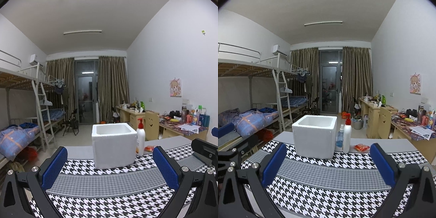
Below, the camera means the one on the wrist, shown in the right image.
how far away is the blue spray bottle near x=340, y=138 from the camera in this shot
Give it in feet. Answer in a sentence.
The camera is separated from the blue spray bottle near x=340, y=138 by 1.8 feet.
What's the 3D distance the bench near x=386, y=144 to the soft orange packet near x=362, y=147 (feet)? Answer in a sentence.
Measured in 3D, the distance from the bench near x=386, y=144 to the soft orange packet near x=362, y=147 is 0.6 feet.
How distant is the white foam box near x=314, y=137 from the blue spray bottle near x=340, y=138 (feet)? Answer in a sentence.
The segment joining the blue spray bottle near x=340, y=138 and the white foam box near x=314, y=137 has a length of 0.6 feet.
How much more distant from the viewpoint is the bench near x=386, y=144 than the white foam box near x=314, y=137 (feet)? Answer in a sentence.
Measured from the camera, the bench near x=386, y=144 sits behind the white foam box near x=314, y=137 by 0.4 feet.
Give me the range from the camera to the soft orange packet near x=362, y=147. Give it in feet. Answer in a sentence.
The camera's distance to the soft orange packet near x=362, y=147 comes out to 1.6 feet.
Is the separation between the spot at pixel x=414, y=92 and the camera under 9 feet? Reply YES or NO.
YES
